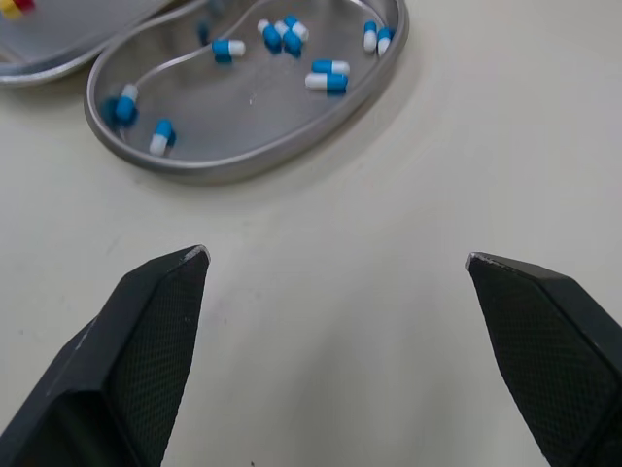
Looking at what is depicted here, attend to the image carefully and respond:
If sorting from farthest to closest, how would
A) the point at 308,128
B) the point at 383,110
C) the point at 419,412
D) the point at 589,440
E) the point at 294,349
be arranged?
the point at 383,110 → the point at 308,128 → the point at 294,349 → the point at 419,412 → the point at 589,440

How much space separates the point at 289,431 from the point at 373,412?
0.029m

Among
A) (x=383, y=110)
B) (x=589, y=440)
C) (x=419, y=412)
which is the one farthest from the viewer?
(x=383, y=110)

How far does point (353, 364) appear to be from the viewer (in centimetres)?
13.6

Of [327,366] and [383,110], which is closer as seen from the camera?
[327,366]

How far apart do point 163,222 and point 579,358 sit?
155 millimetres

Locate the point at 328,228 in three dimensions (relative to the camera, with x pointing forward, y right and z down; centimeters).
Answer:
(16.1, 0.7, -0.3)

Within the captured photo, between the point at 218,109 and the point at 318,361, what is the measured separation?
136 mm

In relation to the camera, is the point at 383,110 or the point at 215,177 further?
the point at 383,110

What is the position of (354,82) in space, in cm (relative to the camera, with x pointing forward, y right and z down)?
(20.2, 2.2, -8.1)

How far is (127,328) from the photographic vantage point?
0.061m

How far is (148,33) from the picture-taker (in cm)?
19.4

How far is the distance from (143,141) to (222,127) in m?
0.039

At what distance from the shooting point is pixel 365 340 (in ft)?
0.455

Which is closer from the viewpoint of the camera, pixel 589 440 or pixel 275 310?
pixel 589 440

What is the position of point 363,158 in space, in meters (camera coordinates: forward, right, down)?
(0.177, 0.024, -0.036)

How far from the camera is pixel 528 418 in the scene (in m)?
0.076

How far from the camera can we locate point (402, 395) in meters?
0.125

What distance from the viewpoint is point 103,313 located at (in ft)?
0.211

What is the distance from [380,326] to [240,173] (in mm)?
85

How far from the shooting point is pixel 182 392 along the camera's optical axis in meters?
0.079

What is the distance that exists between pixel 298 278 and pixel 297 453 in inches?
2.42

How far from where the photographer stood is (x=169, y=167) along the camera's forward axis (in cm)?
15.1
